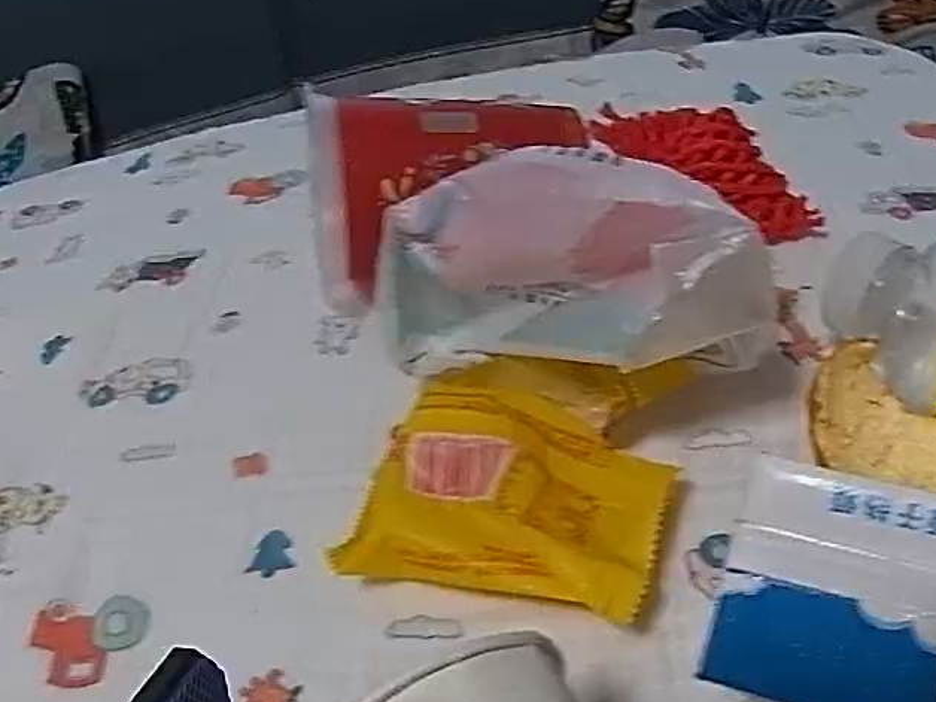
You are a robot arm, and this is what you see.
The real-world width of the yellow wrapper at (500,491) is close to 8.5 cm.
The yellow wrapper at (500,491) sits 25.8 cm from the camera.
